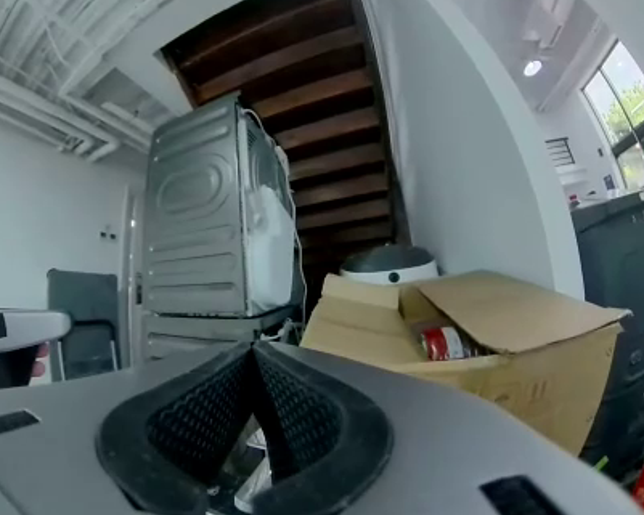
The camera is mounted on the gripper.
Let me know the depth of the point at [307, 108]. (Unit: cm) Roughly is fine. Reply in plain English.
Looking through the camera, the point at [307, 108] is about 141 centimetres away.

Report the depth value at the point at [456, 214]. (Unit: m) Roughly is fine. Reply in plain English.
The point at [456, 214] appears at a camera distance of 1.07 metres.

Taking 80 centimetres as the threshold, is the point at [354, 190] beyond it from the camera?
yes

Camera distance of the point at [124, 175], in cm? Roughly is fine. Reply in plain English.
The z-distance from the camera to the point at [124, 175] is 182 centimetres.

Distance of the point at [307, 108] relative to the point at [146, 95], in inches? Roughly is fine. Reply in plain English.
The point at [146, 95] and the point at [307, 108] sit about 51 inches from each other.

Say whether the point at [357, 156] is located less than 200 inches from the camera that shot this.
yes

